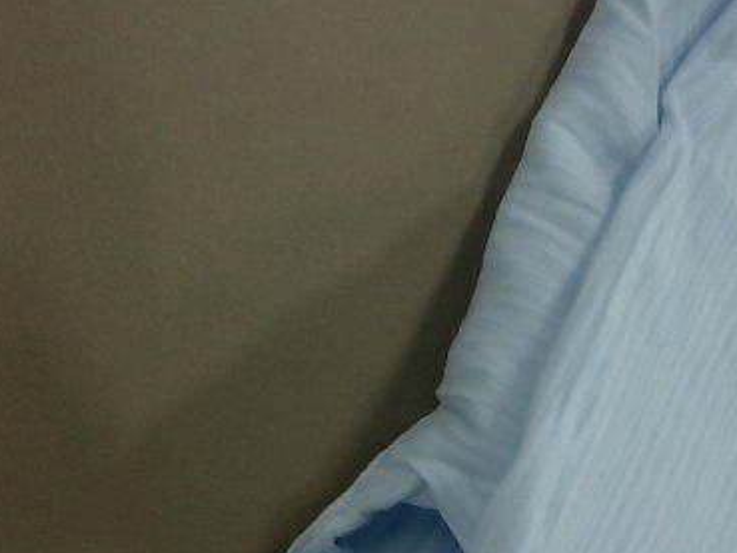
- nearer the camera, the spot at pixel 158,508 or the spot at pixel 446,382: the spot at pixel 158,508
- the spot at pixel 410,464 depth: 19.1 cm
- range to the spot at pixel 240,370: 17.7 cm
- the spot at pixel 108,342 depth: 16.5 cm
